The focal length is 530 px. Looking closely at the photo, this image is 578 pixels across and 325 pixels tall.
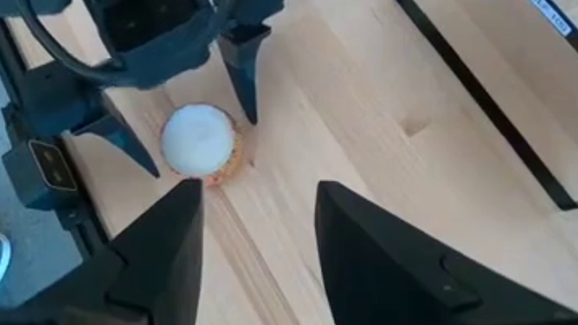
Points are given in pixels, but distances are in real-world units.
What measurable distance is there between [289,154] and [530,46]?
0.20 m

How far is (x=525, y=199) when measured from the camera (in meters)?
0.40

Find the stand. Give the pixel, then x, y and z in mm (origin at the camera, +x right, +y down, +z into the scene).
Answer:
(575, 36), at (139, -62, 272)

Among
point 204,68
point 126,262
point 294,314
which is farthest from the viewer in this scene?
point 204,68

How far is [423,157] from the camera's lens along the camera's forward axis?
412mm

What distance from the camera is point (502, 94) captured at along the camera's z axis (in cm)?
41.7

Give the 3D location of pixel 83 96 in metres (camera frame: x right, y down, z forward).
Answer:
(-0.132, -0.042, 0.323)

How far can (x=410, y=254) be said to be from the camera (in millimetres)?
77

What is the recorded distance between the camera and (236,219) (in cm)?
41.0

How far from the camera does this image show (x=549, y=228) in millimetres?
399

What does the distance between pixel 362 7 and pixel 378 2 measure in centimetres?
1.3

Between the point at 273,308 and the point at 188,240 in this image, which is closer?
the point at 188,240

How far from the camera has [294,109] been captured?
0.42 meters

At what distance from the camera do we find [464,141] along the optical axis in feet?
1.35

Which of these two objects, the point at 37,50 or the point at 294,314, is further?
the point at 37,50

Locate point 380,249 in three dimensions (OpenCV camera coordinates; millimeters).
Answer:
(13, 12, 78)

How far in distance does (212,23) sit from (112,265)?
23.5 centimetres

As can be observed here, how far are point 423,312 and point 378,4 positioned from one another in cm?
40.0
